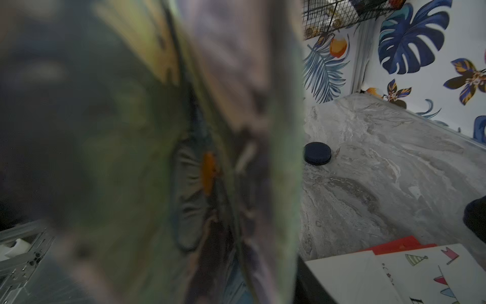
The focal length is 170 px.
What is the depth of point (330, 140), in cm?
58.8
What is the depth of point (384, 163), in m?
0.472
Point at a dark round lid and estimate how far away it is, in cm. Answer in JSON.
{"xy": [318, 150], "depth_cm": 53.6}
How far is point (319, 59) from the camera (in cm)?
72.3
